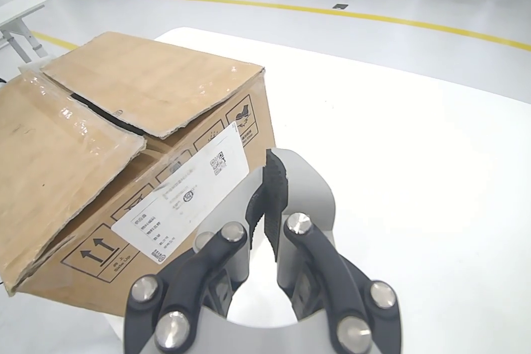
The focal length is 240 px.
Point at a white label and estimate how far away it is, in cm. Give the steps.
Position in the image: (182, 200)
Endpoints: (134, 246), (244, 150)
Size in the image = √((244 − 134)² + (246 − 150)²) = 146 px
Real size ≈ 12.8 cm
Depth = focal length × real size ÷ size in the image = 240 × 12.8 ÷ 146 = 21.0 cm
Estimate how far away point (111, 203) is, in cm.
15.9
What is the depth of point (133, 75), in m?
0.25
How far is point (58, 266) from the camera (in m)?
0.14
